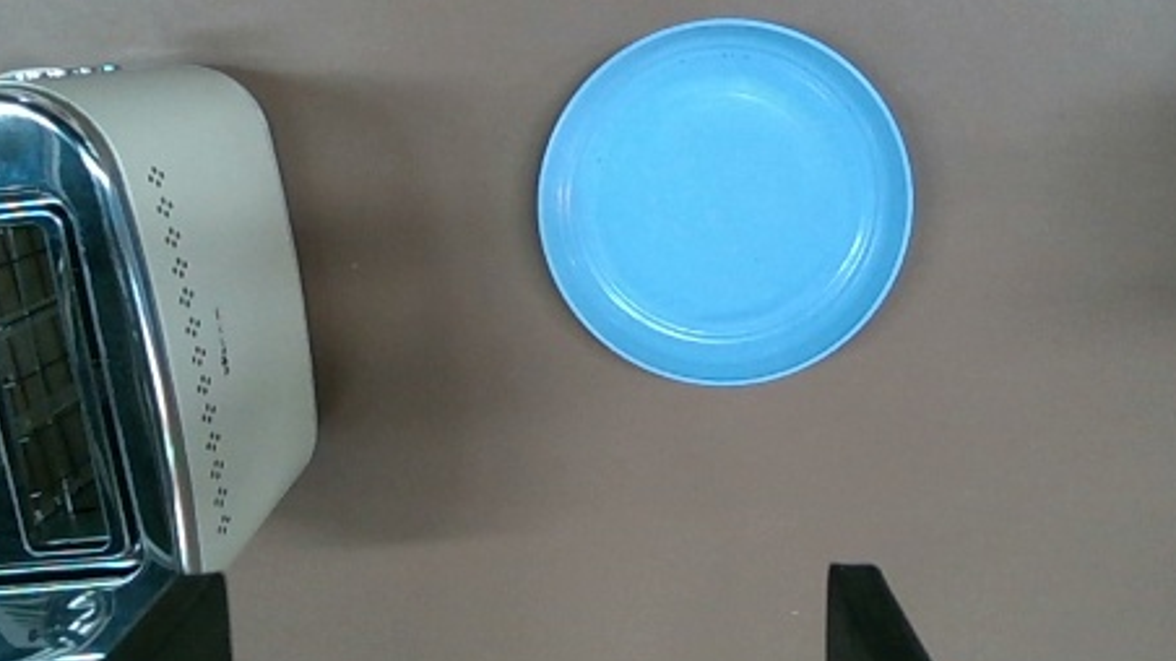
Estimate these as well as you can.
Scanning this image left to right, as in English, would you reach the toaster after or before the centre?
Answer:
before
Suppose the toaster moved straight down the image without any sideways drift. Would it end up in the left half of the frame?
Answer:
yes
